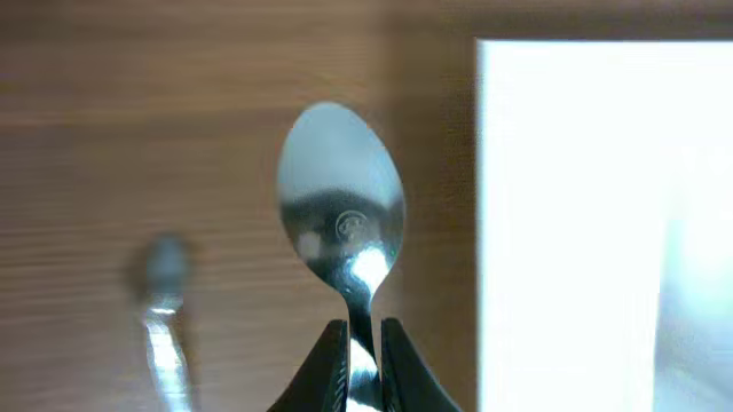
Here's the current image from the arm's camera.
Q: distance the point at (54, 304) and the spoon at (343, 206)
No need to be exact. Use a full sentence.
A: A straight line from the point at (54, 304) to the spoon at (343, 206) would be 21 cm long.
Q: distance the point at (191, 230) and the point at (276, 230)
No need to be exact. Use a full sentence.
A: A straight line from the point at (191, 230) to the point at (276, 230) would be 5 cm long.
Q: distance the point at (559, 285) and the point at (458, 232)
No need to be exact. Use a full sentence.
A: A straight line from the point at (559, 285) to the point at (458, 232) would be 8 cm long.
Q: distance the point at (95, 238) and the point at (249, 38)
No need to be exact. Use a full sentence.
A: A straight line from the point at (95, 238) to the point at (249, 38) would be 14 cm long.
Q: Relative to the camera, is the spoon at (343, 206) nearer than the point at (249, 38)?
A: Yes
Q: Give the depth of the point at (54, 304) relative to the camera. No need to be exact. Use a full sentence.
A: The point at (54, 304) appears at a camera distance of 20 cm.
